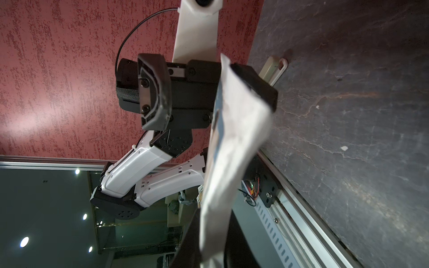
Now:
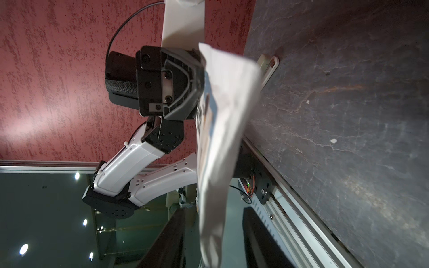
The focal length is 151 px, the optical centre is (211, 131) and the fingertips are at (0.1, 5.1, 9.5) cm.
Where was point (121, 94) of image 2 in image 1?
[130, 101]
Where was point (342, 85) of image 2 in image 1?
[355, 92]
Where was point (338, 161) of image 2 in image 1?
[349, 169]
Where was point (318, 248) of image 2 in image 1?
[325, 254]
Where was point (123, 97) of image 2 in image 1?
[132, 103]
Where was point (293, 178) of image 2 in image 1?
[300, 183]
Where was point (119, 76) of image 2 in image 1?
[129, 84]
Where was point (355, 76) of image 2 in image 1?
[369, 83]
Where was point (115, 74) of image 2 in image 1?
[125, 81]
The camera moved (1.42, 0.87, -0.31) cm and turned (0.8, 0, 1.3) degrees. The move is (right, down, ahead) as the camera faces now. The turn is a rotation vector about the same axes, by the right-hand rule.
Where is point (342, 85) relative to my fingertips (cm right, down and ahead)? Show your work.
In image 1: (355, 92)
Lens distortion: small
Corrected for the turn = (355, 92) rotated by (-0.8, 0, -1.3) degrees = (354, 91)
Parallax in x = 354 - 342 = 12 px
Pixels from centre = 354 - 211 = 143 px
Depth = (focal length · move right - pixels from centre · move ahead) / parallax = (151 · 1.42 - 143 · (-0.31)) / 12 = (214.42 - (-44.33)) / 12 = 258.75 / 12 = 21.6 cm
Right of the camera ≈ 18.8 cm
Down from the camera ≈ -6.1 cm
Offset = (right, down, depth) - fingertips = (18.8, -6.1, 21.6) - (0.1, 5.1, 9.5) = (18.7, -11.2, 12.1) cm
Would closing now pinch that exact spot? no
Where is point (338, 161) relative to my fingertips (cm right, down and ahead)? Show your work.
In image 1: (349, 169)
Lens distortion: small
Corrected for the turn = (349, 169) rotated by (-0.8, 0, -1.3) degrees = (350, 168)
Parallax in x = 350 - 338 = 12 px
Pixels from centre = 350 - 211 = 139 px
Depth = (focal length · move right - pixels from centre · move ahead) / parallax = (151 · 1.42 - 139 · (-0.31)) / 12 = (214.42 - (-43.09)) / 12 = 257.51 / 12 = 21.5 cm
Right of the camera ≈ 18.2 cm
Down from the camera ≈ 4.0 cm
Offset = (right, down, depth) - fingertips = (18.2, 4.0, 21.5) - (0.1, 5.1, 9.5) = (18.1, -1.1, 12.0) cm
Would closing now pinch that exact spot? no
